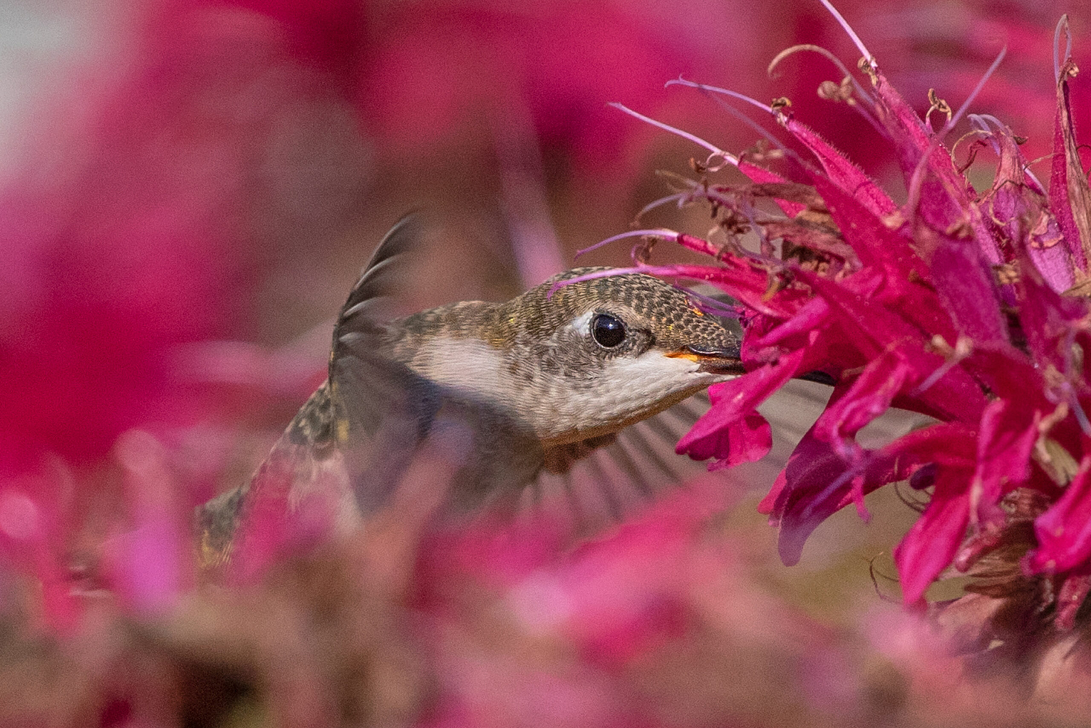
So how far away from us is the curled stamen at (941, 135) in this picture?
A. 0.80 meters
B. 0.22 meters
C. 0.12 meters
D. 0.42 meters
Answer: C.
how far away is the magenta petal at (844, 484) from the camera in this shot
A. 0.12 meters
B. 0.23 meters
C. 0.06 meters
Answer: A.
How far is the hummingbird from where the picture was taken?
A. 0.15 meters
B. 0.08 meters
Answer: A.
